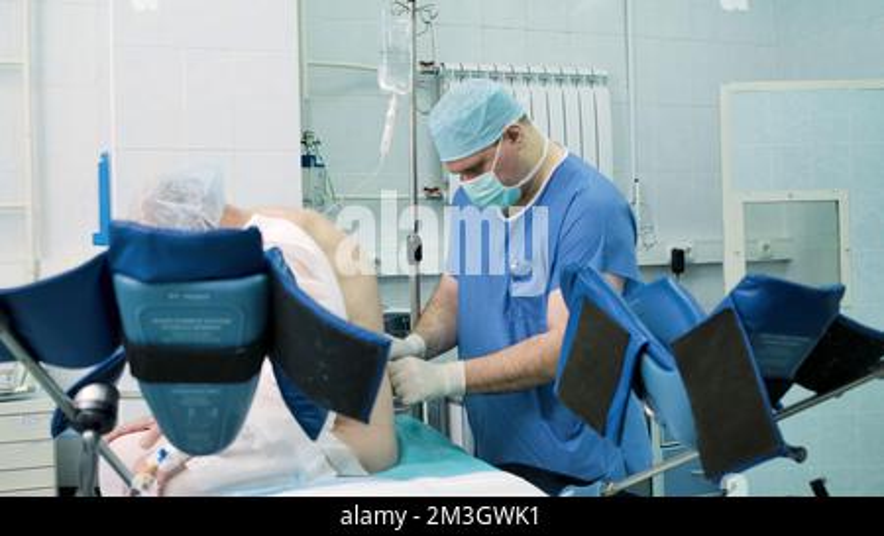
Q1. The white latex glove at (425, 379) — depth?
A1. Somewhere near 2.62 metres.

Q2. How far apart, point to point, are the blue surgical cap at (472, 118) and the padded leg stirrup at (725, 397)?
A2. Estimated: 1.20 metres.

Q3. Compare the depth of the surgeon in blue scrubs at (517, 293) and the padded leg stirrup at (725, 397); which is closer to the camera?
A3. The padded leg stirrup is the nearer one.

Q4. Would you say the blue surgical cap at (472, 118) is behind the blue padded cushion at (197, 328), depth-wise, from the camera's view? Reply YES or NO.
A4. YES

